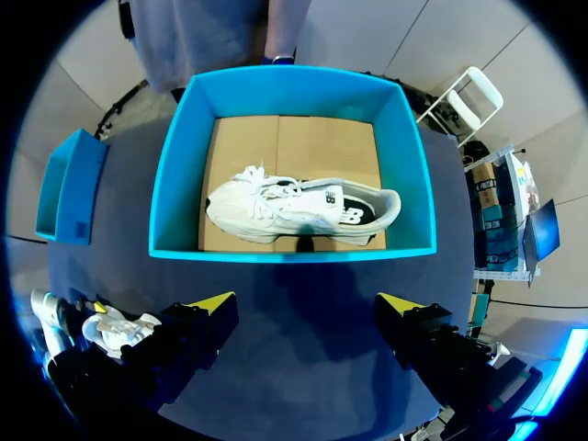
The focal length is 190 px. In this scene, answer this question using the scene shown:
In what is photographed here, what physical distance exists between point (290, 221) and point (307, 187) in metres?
0.051

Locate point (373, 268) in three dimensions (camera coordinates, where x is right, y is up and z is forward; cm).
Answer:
(12.7, -8.2, 34.9)

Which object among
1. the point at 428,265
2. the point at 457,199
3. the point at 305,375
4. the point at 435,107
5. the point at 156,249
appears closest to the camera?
the point at 156,249

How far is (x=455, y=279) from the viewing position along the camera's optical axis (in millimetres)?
370

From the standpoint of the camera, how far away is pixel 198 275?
0.311m

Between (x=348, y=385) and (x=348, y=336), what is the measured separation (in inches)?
5.32

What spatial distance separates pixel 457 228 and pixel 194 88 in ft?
2.111

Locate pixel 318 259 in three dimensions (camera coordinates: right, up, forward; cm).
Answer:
(1.2, -3.5, 20.2)

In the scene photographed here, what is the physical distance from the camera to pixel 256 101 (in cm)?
31.2

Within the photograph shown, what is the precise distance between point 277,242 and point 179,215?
17.3 cm

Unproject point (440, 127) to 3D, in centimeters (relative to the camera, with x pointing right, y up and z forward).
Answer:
(133.9, 99.0, 141.0)

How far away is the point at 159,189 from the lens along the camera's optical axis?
19.0 centimetres

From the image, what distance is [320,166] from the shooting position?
14.12 inches

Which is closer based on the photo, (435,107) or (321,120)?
(321,120)

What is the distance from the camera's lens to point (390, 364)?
0.325 meters

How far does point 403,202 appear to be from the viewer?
29.5 centimetres

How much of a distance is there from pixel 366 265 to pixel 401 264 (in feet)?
0.265

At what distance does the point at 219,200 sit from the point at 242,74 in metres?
0.218

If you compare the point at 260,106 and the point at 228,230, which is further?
the point at 260,106

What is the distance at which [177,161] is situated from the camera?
22.9 centimetres

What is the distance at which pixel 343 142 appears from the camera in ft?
1.216

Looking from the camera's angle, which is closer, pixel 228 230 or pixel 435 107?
pixel 228 230

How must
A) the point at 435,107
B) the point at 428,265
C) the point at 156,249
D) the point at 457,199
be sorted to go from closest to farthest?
1. the point at 156,249
2. the point at 428,265
3. the point at 457,199
4. the point at 435,107
